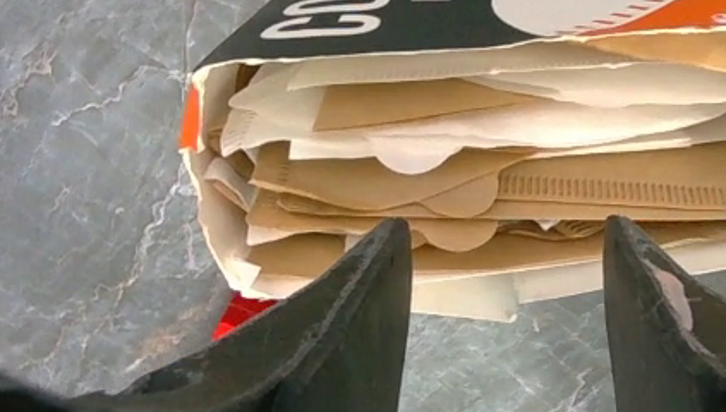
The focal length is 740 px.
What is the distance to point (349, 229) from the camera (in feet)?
0.580

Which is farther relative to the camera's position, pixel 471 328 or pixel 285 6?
pixel 471 328

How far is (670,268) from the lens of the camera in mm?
106

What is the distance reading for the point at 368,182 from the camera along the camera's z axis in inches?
6.91

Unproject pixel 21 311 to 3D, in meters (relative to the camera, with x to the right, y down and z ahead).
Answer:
(-0.146, 0.045, 0.367)

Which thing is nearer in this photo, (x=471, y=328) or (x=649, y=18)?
(x=649, y=18)

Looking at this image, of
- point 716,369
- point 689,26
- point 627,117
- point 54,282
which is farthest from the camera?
point 54,282

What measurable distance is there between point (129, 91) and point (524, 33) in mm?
200

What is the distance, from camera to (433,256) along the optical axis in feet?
0.576

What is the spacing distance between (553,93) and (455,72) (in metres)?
0.022

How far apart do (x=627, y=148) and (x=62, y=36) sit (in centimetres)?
22.6

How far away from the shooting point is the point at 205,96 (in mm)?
162

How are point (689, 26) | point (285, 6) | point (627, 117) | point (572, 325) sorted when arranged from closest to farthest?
point (689, 26) → point (627, 117) → point (285, 6) → point (572, 325)

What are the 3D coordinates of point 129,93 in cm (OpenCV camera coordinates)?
(-8.9, -4.5, 30.9)

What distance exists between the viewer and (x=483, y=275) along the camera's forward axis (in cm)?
17.4

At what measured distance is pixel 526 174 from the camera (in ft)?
0.569

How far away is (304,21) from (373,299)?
0.297 ft

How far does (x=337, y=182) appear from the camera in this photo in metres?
0.175

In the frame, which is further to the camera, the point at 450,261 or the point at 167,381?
the point at 450,261

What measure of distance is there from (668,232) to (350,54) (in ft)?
0.280

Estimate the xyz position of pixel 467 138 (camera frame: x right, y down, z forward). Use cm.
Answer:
(2.4, -1.5, 16.7)

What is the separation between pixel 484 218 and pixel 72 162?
211mm

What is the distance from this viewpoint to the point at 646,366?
0.092m
